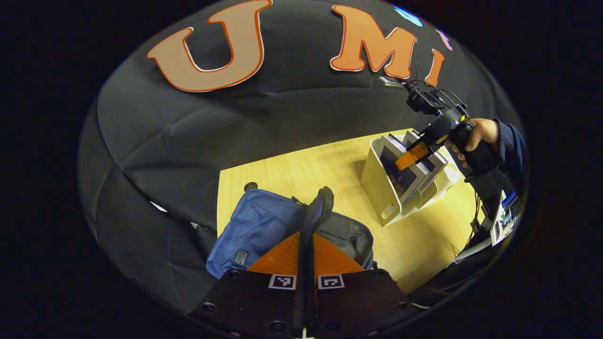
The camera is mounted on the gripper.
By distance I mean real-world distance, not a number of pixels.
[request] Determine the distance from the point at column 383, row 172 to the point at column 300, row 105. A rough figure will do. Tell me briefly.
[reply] Somewhere around 14 inches.
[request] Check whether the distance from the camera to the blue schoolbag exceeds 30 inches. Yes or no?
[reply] no
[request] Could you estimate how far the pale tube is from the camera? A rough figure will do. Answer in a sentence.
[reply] I don't see any pale tube in this image.
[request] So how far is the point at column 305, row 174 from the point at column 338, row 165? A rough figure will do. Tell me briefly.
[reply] Somewhere around 6 inches.
